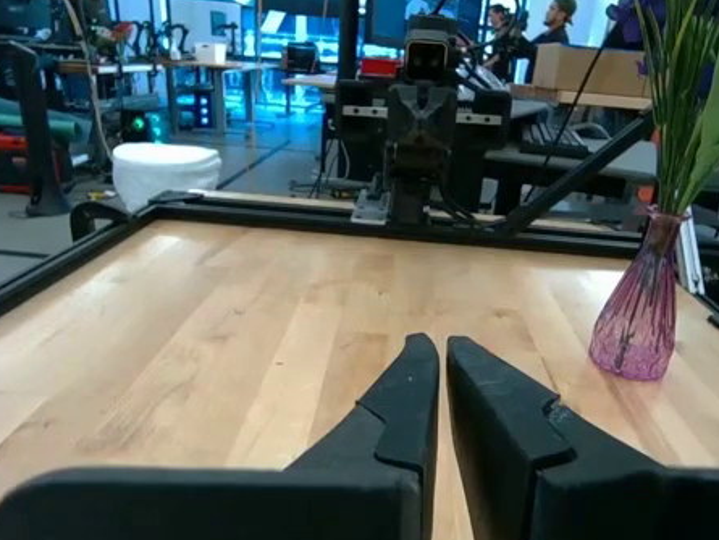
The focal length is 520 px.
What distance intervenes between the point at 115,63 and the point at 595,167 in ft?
15.267

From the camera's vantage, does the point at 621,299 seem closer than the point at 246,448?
No

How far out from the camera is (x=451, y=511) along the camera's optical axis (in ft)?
0.990

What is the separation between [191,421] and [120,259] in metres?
0.332

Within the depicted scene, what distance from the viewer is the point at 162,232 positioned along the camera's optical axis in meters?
0.735

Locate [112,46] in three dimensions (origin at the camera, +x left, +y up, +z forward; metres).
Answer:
(2.009, 1.826, 4.423)

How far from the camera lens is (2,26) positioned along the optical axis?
13.592ft

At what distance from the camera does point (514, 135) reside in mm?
1296

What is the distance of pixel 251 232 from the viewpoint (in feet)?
2.494

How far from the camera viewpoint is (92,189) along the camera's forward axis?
391.6cm

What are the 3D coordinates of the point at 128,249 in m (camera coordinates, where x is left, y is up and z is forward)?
(0.285, 0.025, 0.668)

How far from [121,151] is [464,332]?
241.0cm

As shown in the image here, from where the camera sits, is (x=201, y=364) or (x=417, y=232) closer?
(x=201, y=364)

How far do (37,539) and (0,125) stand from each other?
466.0 cm

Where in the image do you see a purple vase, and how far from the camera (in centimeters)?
(635, 312), 43.5 centimeters

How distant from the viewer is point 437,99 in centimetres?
53.7

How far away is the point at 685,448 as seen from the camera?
36.1cm

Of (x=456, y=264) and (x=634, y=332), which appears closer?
(x=634, y=332)
